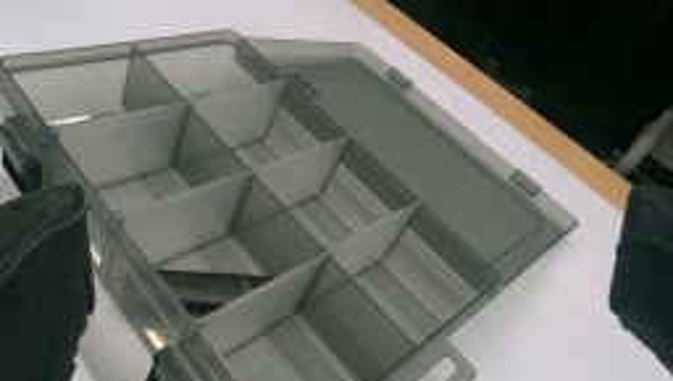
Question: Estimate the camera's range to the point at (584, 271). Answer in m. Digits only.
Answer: 0.355

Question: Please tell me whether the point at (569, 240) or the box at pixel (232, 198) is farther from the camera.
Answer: point at (569, 240)

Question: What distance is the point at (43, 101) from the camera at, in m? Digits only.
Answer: 0.253

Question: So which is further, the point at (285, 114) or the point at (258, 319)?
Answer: point at (285, 114)

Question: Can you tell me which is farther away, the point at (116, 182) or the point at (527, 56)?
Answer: point at (527, 56)

